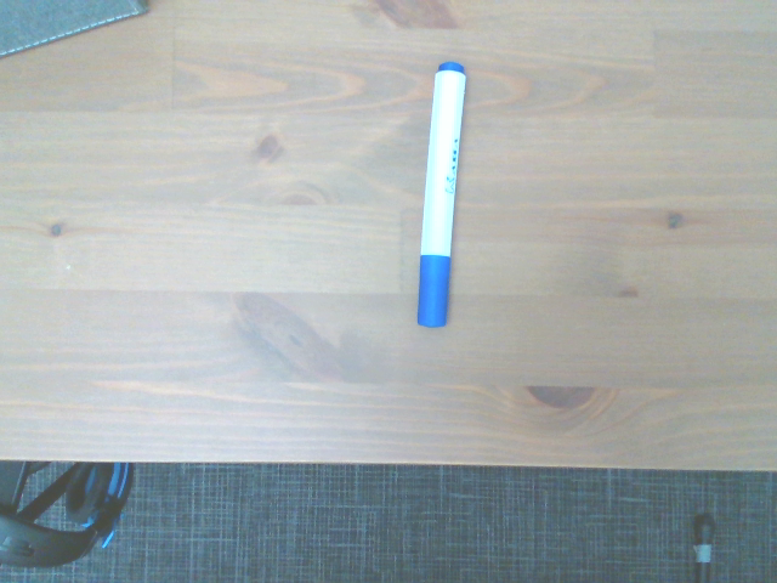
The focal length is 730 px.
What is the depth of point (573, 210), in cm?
37.1
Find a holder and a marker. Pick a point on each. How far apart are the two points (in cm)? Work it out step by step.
Holder: at (67, 22), depth ~ 37.0 cm
Marker: at (437, 196), depth ~ 35.9 cm
Gap across the image ~ 20.3 cm
Depth gap = 37.0 - 35.9 = 1.1 cm
Total distance = sqrt(gap across the image**2 + depth gap**2) = sqrt(20.3**2 + 1.1**2) = 20.3 cm
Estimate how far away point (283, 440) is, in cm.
36.4
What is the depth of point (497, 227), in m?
0.371
